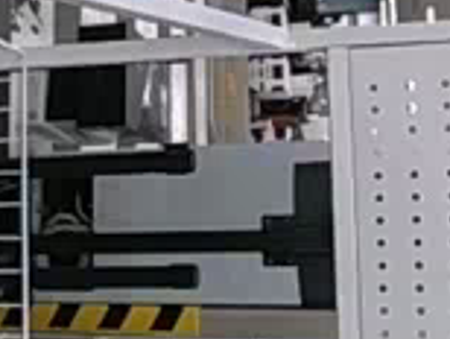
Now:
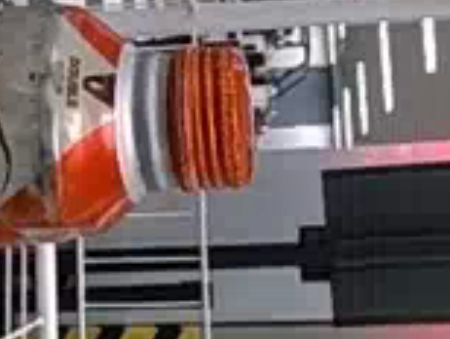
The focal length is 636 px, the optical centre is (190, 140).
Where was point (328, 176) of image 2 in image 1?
[301, 168]
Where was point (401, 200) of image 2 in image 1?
hidden
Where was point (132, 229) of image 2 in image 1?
[142, 215]
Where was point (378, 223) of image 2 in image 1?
hidden
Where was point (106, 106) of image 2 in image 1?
out of view
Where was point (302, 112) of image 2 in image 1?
hidden
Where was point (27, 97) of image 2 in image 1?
out of view
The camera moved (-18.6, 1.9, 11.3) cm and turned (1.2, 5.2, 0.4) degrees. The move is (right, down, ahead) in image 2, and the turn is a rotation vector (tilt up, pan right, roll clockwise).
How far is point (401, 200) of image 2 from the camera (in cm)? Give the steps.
Same point in image 1: hidden, so can't triangulate
Depth by eye ≈ 133.0 cm
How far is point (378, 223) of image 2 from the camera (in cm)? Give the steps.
Same point in image 1: hidden, so can't triangulate
Depth by eye ≈ 132.5 cm
